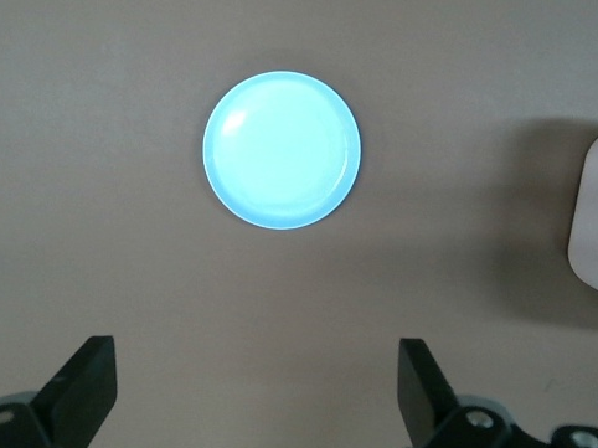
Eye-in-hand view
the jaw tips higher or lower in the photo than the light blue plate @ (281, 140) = lower
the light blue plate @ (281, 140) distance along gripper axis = 42.4 centimeters
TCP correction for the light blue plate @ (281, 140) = right: 0.2 centimeters, up: 7.7 centimeters
